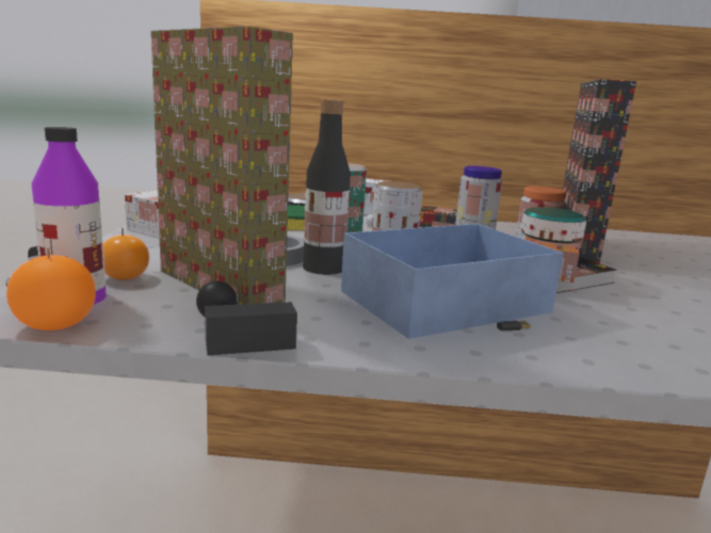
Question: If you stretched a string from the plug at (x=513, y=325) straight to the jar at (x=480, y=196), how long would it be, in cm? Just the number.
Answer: 39.8

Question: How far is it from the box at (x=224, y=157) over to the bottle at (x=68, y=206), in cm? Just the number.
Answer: 16.6

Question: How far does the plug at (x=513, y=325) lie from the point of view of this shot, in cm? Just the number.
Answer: 62.0

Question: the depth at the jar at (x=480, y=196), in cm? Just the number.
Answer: 96.9

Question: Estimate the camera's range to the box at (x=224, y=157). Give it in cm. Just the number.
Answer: 59.5

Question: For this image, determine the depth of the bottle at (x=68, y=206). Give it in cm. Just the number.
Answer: 57.5

